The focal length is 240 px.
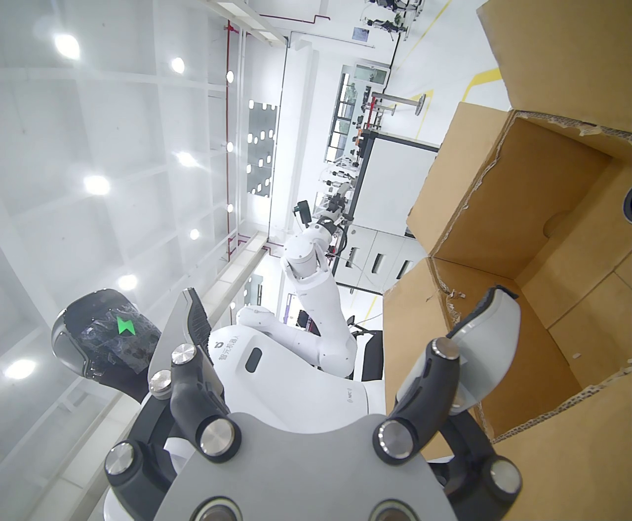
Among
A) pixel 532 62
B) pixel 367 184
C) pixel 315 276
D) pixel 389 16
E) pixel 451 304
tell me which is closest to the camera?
pixel 532 62

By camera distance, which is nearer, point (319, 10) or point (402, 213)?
point (402, 213)

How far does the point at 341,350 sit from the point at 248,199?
19.904 feet

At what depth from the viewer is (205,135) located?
4416 millimetres

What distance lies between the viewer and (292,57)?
4.599 metres

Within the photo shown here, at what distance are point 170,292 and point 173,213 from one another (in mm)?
1467

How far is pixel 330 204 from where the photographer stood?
65.7 centimetres

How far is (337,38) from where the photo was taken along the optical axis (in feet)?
14.222

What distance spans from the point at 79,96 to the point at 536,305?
4.169 meters

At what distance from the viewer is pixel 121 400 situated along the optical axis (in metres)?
3.328

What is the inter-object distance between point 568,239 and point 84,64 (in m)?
4.236

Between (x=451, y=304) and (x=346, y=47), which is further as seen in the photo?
(x=346, y=47)

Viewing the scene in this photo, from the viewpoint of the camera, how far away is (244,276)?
18.802ft

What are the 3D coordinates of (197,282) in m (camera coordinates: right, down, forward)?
(-2.465, 0.564, 5.143)

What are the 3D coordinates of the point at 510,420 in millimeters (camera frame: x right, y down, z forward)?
(192, 158, 223)

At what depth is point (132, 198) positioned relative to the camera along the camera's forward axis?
3469 millimetres

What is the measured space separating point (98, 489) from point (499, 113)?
15.458ft

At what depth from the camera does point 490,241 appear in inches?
14.95

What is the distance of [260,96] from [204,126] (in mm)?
1515

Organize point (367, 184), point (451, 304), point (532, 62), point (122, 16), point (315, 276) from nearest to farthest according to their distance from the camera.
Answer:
point (532, 62) → point (451, 304) → point (315, 276) → point (367, 184) → point (122, 16)

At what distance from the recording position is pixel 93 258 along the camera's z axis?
3152 millimetres

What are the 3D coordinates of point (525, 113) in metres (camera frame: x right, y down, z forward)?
(0.242, -0.164, 0.257)
